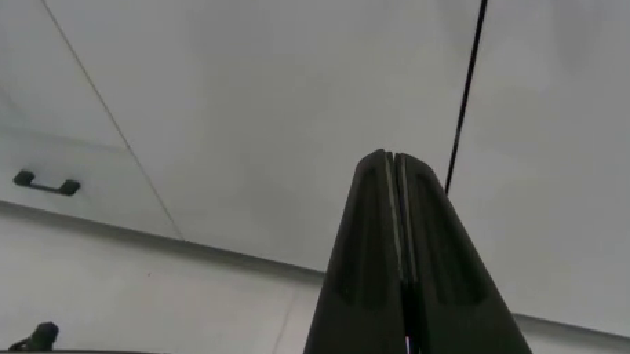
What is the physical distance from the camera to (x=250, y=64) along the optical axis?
44.1 centimetres

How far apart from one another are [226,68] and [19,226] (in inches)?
28.22

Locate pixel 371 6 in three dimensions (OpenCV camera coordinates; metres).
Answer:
(0.046, -0.137, 0.363)

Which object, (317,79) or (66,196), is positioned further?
(66,196)

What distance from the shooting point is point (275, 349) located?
729mm

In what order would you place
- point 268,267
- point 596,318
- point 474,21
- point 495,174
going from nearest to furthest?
point 474,21
point 495,174
point 596,318
point 268,267

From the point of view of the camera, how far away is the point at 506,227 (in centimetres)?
52.1

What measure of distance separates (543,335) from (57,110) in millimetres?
773

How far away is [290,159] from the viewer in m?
0.535

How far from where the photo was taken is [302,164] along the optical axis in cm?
53.8

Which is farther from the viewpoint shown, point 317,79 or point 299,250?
point 299,250

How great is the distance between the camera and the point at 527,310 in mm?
644

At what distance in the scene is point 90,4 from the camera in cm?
43.9

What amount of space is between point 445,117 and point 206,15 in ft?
0.783

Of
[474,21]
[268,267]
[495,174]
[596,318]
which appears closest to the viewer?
[474,21]

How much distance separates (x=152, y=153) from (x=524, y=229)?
0.471m

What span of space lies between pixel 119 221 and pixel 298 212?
33.7cm

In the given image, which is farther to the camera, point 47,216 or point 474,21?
point 47,216

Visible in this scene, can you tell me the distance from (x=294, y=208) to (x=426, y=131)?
233 mm

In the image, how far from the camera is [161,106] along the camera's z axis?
0.523m

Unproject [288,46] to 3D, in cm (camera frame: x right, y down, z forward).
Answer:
(-2.2, -11.8, 41.4)

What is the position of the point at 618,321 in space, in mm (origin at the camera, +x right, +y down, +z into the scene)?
(433, 207, 600)

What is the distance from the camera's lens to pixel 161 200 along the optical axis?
686 mm
